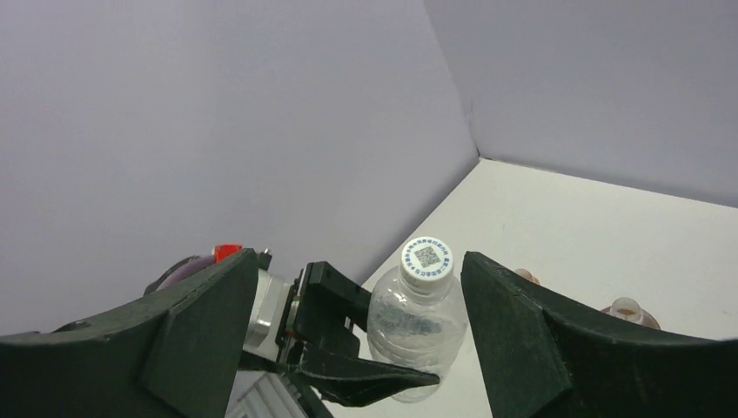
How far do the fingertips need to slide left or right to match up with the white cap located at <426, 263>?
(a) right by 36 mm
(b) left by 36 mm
a
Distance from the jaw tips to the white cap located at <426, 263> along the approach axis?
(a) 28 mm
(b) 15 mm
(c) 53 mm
a
